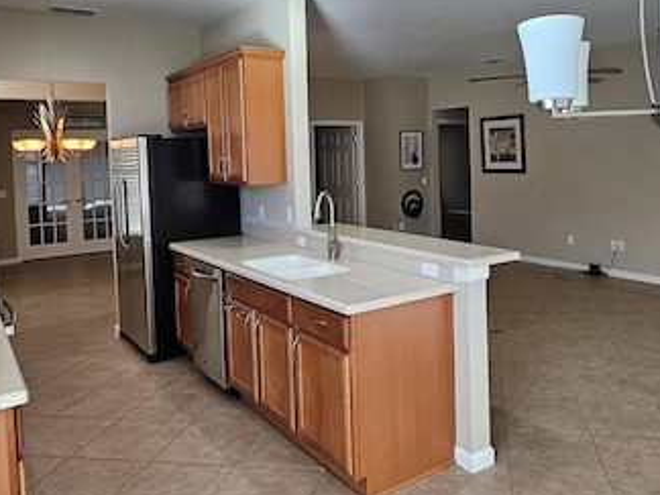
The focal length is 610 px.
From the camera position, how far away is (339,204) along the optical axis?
8.92m

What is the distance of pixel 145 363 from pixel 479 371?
2.78m

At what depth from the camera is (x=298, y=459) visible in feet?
10.2

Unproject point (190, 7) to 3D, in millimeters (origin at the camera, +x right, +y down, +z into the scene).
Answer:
(-1049, -1852, 4622)

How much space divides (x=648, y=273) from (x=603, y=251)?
585mm

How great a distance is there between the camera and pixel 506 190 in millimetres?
7924

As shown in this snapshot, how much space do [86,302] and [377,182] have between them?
13.3 ft

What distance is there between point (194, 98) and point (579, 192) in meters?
4.64

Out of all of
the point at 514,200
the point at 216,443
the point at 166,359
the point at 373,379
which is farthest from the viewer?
the point at 514,200

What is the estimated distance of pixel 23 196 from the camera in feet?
32.5

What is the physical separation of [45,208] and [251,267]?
7837 mm

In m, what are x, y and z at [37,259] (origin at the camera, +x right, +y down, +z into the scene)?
(-4.45, 0.12, 10.07)

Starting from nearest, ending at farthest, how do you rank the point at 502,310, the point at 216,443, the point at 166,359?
1. the point at 216,443
2. the point at 166,359
3. the point at 502,310

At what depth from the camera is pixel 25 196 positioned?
9.93m

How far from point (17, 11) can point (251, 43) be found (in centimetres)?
185

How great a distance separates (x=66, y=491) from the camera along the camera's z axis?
9.82ft

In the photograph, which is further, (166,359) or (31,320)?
(31,320)

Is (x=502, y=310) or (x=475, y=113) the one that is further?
(x=475, y=113)

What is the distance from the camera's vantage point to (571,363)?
163 inches

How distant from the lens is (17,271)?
913 cm

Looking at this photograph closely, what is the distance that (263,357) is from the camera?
3.30 meters

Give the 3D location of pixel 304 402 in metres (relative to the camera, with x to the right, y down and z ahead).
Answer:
(-0.10, 0.70, 2.95)

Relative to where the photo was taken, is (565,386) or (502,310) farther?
(502,310)
